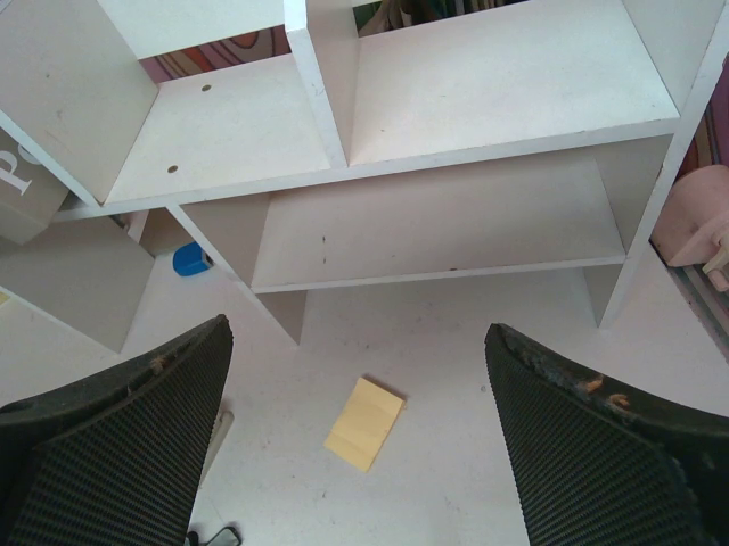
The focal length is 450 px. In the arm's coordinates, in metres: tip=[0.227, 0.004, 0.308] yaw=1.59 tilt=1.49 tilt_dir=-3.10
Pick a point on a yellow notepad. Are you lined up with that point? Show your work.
Yellow notepad: pixel (358, 435)
Going straight down, the gripper lands at: (449, 492)
Error right in the image ≈ -0.081 m
Error up in the image ≈ 0.053 m
Image right, in the arm's axes = (cos(yaw), sin(yaw)) = (cos(1.59), sin(1.59)) = (-0.019, 1.000)
Image up, in the arm's axes = (-sin(yaw), cos(yaw)) = (-1.000, -0.019)
Move = error right × image right + error up × image up = -0.081 × (-0.019, 1.000) + 0.053 × (-1.000, -0.019) = (-0.051, -0.082) m
Target = tip + move = (0.227, 0.004) + (-0.051, -0.082) = (0.176, -0.078) m
Length of the move = √((-0.051)² + (-0.082)²) = 0.097 m
Lined up (within 0.02 m)? 0.097 ≥ 0.02, so no
